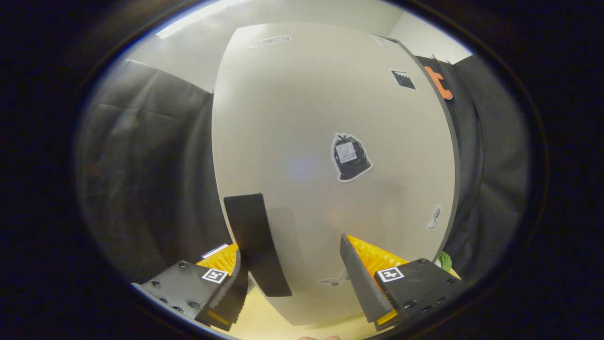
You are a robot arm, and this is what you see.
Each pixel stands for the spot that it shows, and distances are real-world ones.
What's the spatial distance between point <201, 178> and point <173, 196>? 19.9 cm
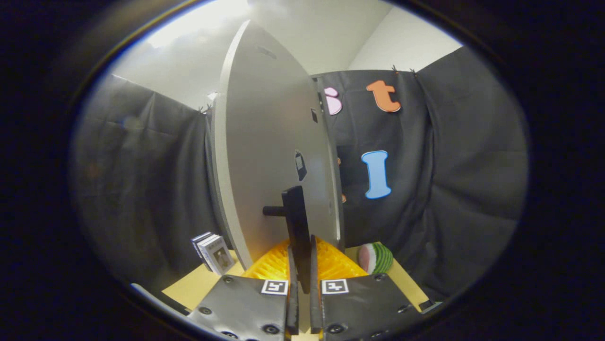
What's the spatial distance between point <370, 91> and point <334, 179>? 73.4 cm
